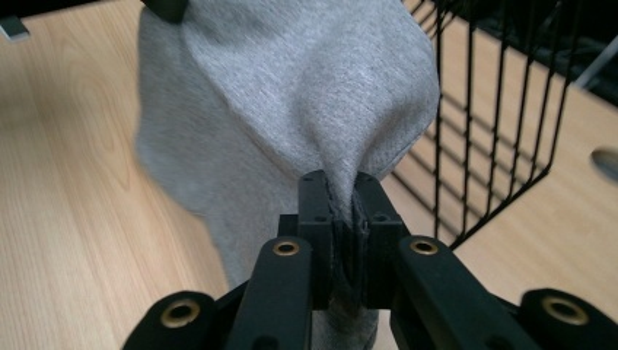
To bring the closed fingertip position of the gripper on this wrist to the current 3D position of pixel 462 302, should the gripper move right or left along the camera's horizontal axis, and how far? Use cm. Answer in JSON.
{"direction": "right", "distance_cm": 1.7}

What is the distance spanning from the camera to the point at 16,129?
0.290m

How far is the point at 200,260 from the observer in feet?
0.757

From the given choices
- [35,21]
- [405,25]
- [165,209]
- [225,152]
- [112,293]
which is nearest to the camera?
[405,25]

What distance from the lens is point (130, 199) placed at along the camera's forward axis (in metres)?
0.257

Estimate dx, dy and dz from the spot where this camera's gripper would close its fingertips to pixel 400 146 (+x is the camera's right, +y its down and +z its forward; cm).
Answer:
(3.0, -1.8, 2.1)

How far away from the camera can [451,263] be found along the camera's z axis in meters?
0.063

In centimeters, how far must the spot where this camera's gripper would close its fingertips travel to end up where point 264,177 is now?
6.1

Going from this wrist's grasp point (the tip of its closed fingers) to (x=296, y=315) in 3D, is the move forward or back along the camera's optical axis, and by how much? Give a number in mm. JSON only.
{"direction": "back", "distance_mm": 61}

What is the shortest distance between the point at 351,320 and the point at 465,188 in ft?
0.650

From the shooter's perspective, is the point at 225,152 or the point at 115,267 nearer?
the point at 225,152

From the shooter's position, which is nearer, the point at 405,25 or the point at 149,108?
the point at 405,25

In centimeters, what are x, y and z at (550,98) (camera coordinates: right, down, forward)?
(28.0, -8.8, 36.5)

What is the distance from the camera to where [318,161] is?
0.376ft

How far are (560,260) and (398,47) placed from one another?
239 mm

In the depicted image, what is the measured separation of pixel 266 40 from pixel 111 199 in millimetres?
186

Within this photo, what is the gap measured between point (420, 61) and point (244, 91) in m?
0.086

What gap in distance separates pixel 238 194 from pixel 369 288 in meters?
0.127

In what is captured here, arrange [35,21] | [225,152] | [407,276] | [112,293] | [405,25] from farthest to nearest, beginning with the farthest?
1. [35,21]
2. [112,293]
3. [225,152]
4. [405,25]
5. [407,276]

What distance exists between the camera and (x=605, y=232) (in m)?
0.265

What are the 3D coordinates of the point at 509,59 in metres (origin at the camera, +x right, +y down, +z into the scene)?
(0.259, -0.149, 0.405)

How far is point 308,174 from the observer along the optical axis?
110 mm

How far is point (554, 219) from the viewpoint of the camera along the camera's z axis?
269 millimetres

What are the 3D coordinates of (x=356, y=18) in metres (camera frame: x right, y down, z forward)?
(0.020, -0.064, 0.130)

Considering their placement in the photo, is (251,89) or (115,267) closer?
(251,89)

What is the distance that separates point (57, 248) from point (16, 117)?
15.9 centimetres

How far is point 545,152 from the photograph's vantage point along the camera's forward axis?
1.028 feet
